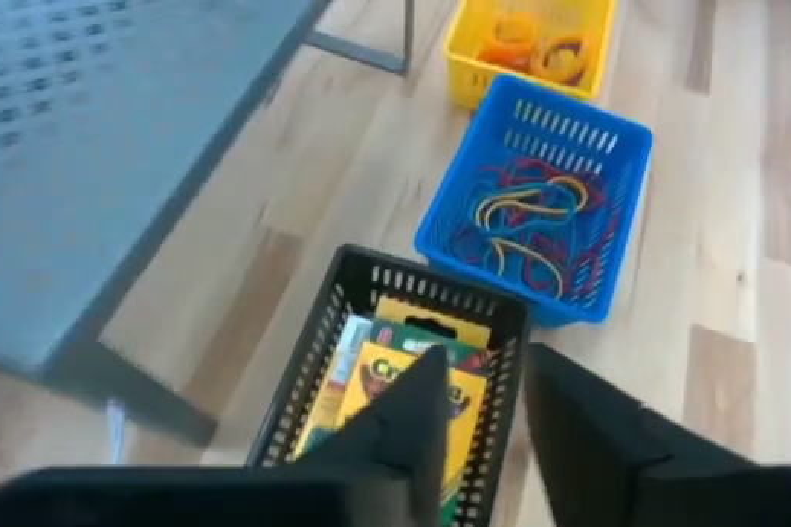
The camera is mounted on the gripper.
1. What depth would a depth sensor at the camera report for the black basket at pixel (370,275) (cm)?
28.5
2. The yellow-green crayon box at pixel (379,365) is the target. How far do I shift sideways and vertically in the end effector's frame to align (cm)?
4.7 left, 8.2 down
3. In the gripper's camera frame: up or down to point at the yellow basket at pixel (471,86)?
up
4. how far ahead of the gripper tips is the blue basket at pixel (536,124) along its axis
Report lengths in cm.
27.6
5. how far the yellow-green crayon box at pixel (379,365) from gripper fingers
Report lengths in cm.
17.2
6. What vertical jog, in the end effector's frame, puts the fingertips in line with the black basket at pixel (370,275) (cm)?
4.0 down
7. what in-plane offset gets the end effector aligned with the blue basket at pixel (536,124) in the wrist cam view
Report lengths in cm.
5.4 right, 3.9 up
